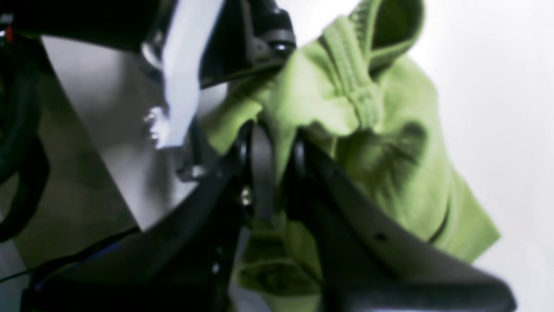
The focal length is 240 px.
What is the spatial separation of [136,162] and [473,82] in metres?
0.28

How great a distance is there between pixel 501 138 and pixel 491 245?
8.2cm

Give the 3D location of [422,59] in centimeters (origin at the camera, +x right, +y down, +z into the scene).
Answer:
(11.2, -7.4, 18.2)

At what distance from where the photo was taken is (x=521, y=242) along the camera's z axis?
18.1 cm

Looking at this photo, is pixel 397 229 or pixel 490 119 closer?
pixel 397 229

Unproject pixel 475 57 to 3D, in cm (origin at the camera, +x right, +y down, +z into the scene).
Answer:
(15.3, -7.7, 18.2)

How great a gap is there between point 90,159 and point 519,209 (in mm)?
1243

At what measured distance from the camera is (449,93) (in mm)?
182

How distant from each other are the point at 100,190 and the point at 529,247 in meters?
1.22

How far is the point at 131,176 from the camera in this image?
20.9 cm

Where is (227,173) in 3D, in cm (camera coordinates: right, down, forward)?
(-1.8, 0.6, 8.4)

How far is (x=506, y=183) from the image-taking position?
7.14 inches

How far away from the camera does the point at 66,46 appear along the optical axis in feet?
0.70

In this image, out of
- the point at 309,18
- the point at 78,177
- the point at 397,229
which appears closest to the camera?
the point at 397,229

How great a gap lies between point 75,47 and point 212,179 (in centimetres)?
23.4

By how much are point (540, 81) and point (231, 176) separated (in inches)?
9.91

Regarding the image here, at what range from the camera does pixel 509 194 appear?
0.595 ft

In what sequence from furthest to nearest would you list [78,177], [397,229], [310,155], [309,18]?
[78,177] > [309,18] > [310,155] > [397,229]

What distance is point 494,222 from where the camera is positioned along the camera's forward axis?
18.2 cm

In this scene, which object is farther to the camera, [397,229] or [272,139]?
[272,139]

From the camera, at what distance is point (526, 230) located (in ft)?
0.59

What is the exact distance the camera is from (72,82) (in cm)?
21.3

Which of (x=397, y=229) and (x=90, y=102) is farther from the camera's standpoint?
(x=90, y=102)
